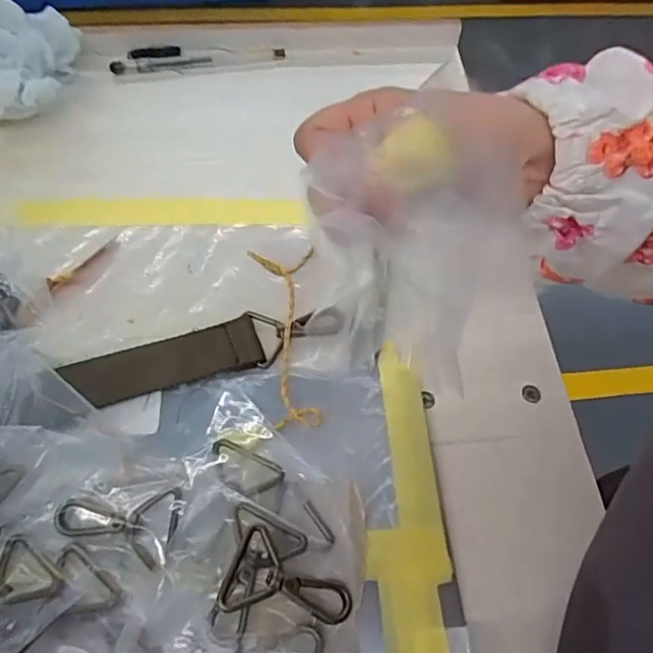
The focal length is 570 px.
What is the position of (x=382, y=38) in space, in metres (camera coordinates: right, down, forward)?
(0.051, -0.260, 0.516)

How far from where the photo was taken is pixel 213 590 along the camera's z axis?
0.286 meters

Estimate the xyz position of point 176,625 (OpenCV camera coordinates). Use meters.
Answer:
(-0.072, 0.144, 0.276)

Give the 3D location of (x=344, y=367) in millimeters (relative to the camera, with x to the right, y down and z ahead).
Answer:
(11, 25, 349)

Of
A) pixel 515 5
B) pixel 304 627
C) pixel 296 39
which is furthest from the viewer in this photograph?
pixel 515 5

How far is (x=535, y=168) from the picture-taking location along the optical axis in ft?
0.798

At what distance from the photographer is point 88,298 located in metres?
0.374

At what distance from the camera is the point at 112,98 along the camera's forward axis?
479 millimetres

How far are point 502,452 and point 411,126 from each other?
0.202 m

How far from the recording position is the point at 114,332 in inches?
14.44

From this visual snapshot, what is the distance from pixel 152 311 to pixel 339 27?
1.037 ft

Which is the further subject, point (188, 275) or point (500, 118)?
point (188, 275)

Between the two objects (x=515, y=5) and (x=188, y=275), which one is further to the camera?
(x=515, y=5)

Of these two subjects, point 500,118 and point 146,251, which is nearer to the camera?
point 500,118

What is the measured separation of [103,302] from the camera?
37.5 centimetres

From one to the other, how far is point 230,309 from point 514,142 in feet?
0.689

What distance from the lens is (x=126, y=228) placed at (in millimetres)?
404

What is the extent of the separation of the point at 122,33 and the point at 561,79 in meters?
0.398

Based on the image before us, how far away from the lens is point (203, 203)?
1.398ft

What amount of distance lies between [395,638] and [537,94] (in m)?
0.264

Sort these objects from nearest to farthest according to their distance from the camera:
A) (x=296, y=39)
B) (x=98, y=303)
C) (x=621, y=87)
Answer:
(x=621, y=87) < (x=98, y=303) < (x=296, y=39)

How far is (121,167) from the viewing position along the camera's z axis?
0.462 m

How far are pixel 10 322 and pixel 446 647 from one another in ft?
1.019
